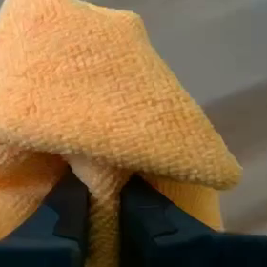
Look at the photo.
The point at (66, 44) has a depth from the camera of 9.0 cm.
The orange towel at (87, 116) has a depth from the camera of 8.3 cm.
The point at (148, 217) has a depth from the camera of 7.0 cm.
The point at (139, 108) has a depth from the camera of 8.7 cm.
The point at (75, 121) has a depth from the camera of 8.2 cm.
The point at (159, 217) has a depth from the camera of 7.2 cm.
